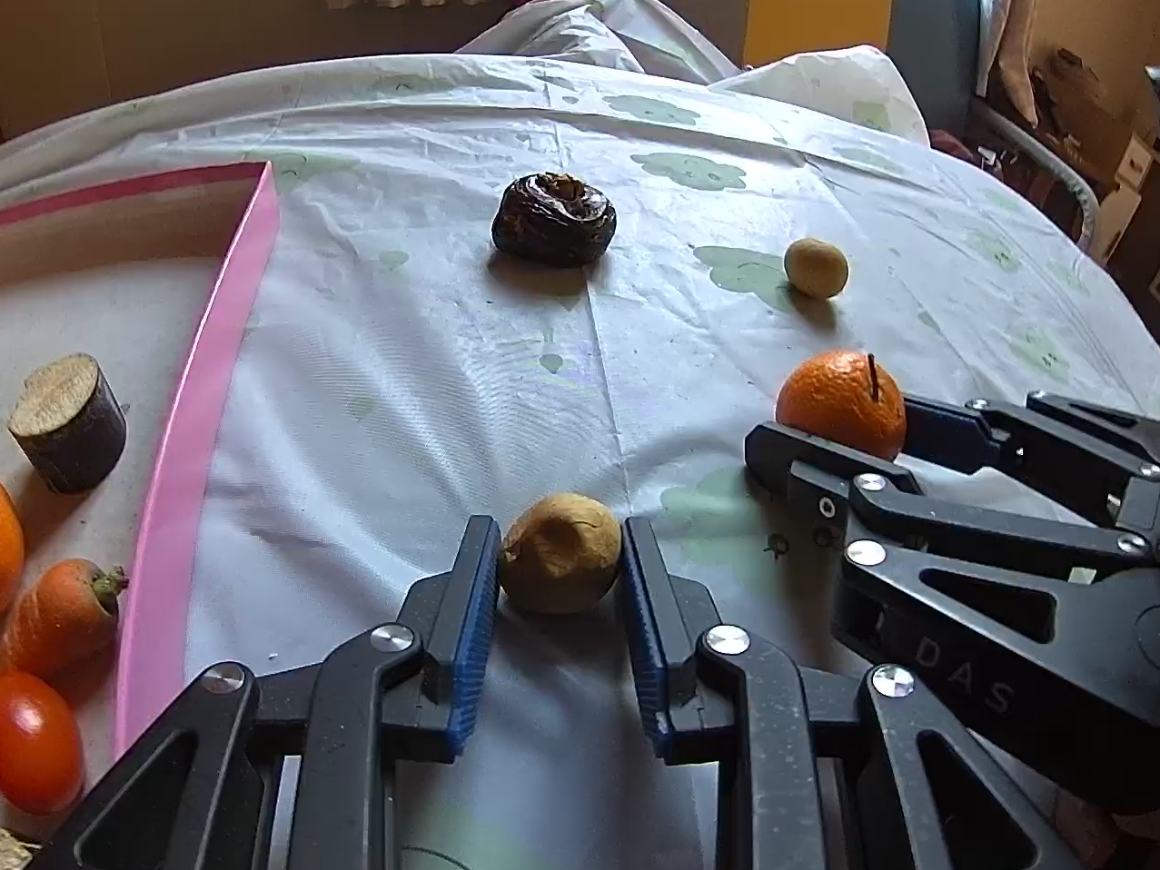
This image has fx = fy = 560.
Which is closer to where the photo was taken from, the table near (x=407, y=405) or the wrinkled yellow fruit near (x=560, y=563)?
The wrinkled yellow fruit
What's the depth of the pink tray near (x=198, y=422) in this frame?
Approx. 11.7 cm
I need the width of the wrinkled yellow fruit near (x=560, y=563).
Approx. 2.4 cm
